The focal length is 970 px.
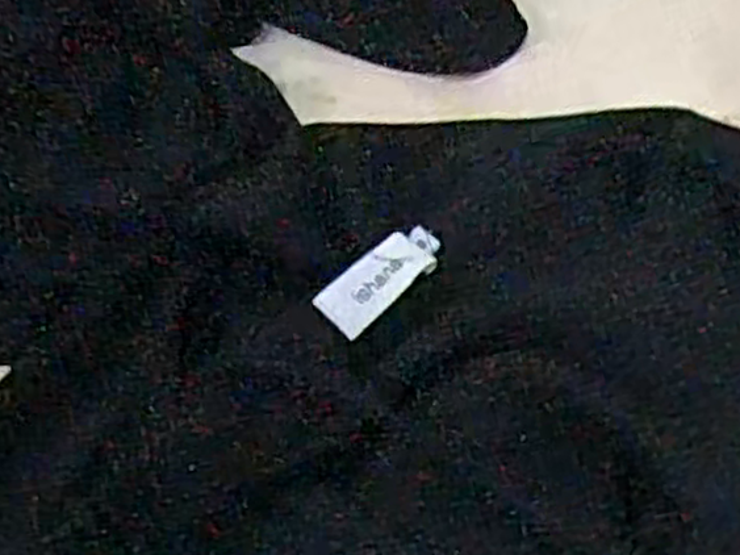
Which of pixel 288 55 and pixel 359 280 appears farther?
pixel 288 55

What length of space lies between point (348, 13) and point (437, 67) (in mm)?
54

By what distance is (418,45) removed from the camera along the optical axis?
485 millimetres

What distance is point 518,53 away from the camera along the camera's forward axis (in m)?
0.481

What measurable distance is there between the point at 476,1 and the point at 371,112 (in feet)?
0.286

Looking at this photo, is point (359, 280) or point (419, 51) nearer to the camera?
point (359, 280)

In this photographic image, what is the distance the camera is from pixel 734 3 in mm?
493

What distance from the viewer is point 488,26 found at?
1.587 ft

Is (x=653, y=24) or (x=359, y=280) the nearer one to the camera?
(x=359, y=280)

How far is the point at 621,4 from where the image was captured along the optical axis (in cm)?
50.0

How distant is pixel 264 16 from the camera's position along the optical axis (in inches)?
19.23

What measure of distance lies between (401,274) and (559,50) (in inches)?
7.49

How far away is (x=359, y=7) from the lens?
1.610 feet

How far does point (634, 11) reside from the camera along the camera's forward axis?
1.624ft

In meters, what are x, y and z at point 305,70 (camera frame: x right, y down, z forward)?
(-0.031, -0.100, 0.473)

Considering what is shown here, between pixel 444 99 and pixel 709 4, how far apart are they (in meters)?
0.152

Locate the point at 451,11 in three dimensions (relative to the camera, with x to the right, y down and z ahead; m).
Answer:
(0.041, -0.133, 0.487)

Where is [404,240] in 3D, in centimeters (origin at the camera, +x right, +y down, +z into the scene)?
(1.2, -1.4, 35.4)

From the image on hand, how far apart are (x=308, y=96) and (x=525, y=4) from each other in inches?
5.10

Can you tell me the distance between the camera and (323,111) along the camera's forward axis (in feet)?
1.496

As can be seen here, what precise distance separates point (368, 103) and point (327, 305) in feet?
0.510
